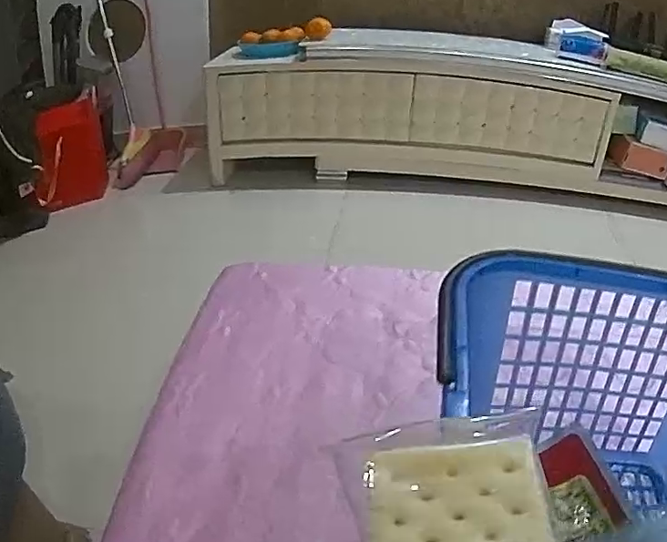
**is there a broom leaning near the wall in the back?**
yes, there's a broom standing by the wall on the left.

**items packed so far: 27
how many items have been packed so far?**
27 items

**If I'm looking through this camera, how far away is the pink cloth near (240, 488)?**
0.309 m.

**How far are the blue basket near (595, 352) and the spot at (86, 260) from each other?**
1.416 m.

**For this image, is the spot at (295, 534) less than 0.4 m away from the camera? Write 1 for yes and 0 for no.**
1

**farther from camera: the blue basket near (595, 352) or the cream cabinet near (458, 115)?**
The cream cabinet.

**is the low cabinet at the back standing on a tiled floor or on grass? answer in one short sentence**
it's standing on a tiled floor.

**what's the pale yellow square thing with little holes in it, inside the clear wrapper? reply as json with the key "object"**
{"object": "cracker"}

